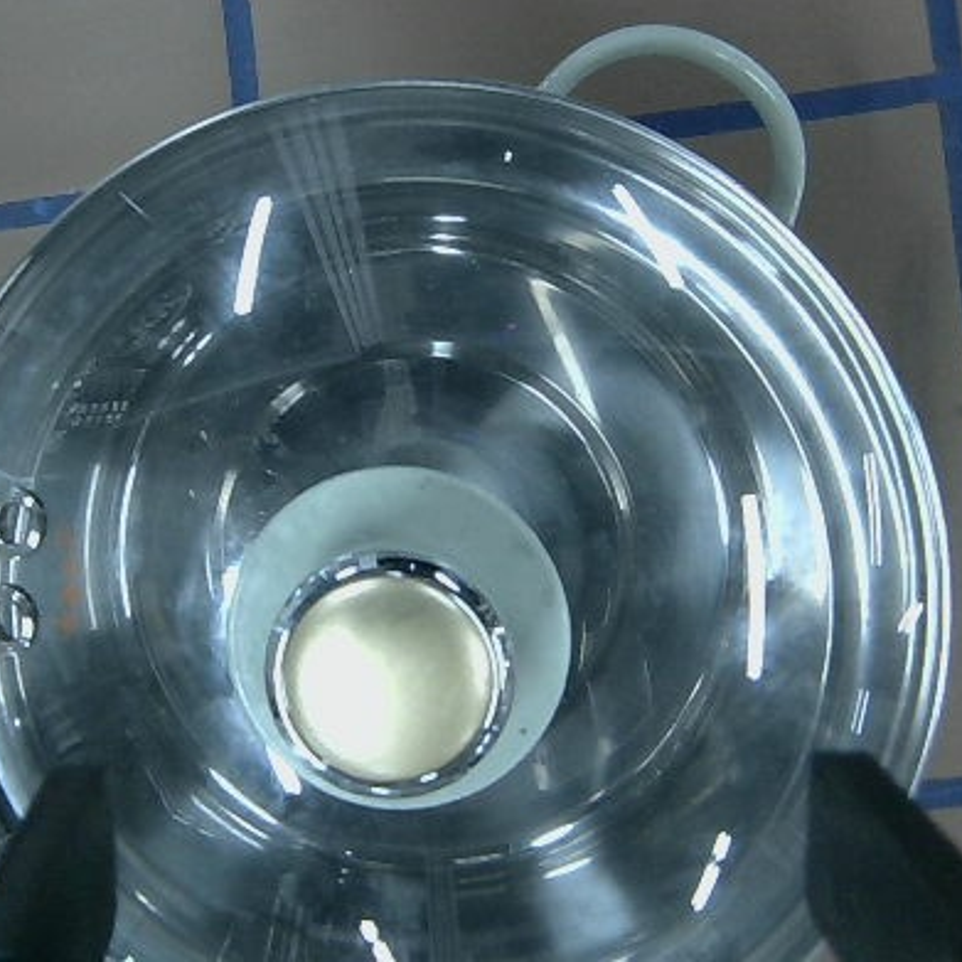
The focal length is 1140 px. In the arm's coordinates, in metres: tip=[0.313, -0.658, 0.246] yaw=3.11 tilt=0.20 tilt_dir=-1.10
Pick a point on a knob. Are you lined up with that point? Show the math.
Knob: pixel (392, 682)
Going straight down, the gripper lands at: (459, 724)
Offset right in the picture ~ -0.011 m
Offset up in the picture ~ 0.007 m
Picture right, in the arm's axes = (cos(yaw), sin(yaw)) = (cos(3.11), sin(3.11)) = (-1.000, 0.032)
Picture up, in the arm's axes = (-sin(yaw), cos(yaw)) = (-0.032, -1.000)
Move = offset right * picture right + offset up * picture up = -0.011 * (-1.000, 0.032) + 0.007 * (-0.032, -1.000) = (0.011, -0.007) m
Target = tip + move = (0.313, -0.658) + (0.011, -0.007) = (0.324, -0.665) m
Length of the move = sqrt(0.011**2 + (-0.007)**2) = 0.013 m
Lined up (within 0.02 m)? 0.013 < 0.02, so yes
